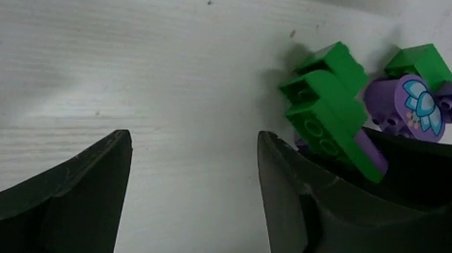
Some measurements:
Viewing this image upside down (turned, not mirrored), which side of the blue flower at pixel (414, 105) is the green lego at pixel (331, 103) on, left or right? right
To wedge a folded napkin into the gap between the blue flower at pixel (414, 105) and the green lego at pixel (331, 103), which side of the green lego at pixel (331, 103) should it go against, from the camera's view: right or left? right
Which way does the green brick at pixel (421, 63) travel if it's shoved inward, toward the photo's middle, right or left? left
